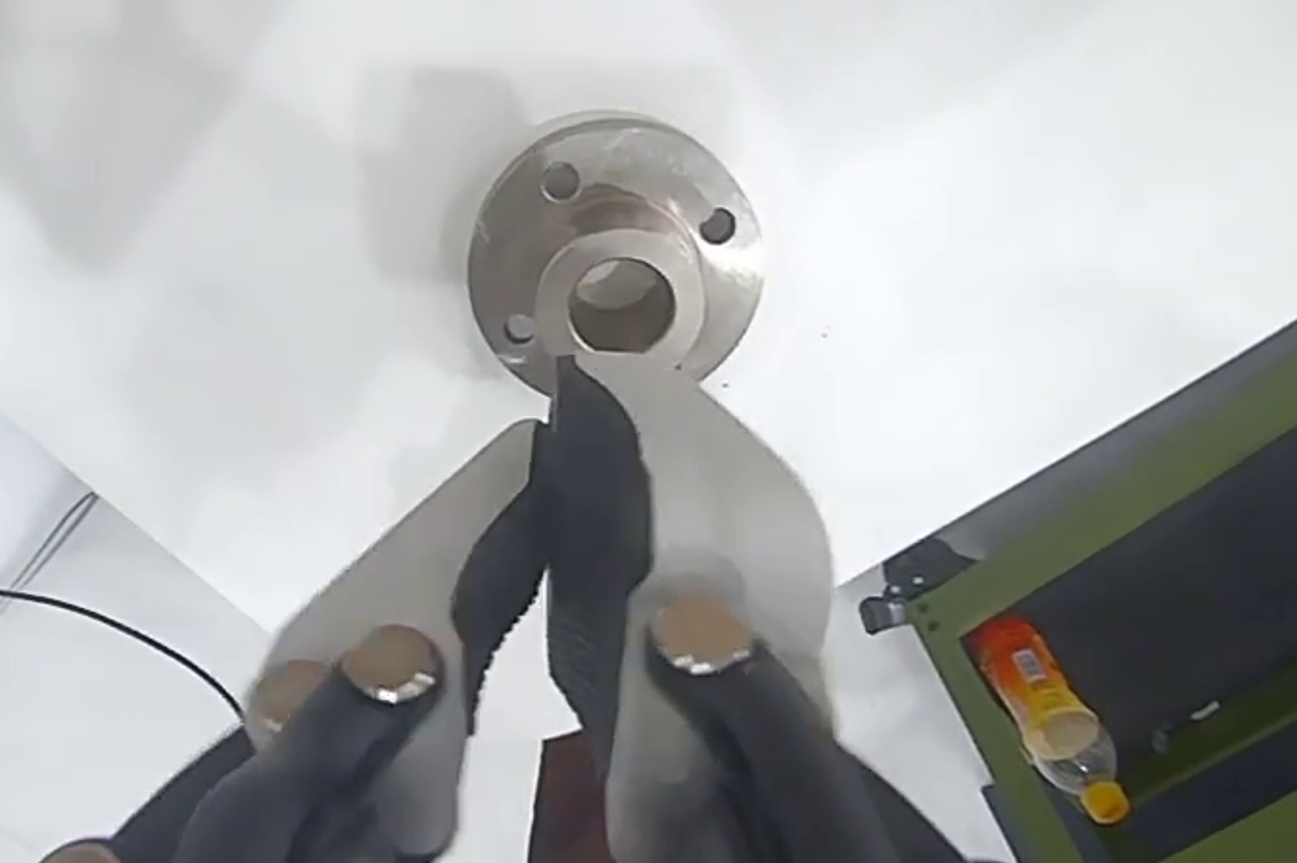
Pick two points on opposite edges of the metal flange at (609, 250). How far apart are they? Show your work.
True size ≈ 5.6 cm
Edge pixels: (466, 264), (761, 237)
Size in the image = √((761 - 466)² + (264 - 237)²) = 296 px
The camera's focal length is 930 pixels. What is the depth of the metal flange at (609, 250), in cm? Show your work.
Depth = focal length × true size / size in the image = 930 × 5.6 / 296 = 17.6 cm
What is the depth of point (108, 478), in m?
0.209
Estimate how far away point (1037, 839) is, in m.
0.702
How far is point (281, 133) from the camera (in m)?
0.172
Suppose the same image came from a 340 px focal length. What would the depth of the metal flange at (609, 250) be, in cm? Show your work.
Depth = focal length × true size / size in the image = 340 × 5.6 / 296 = 6.4 cm
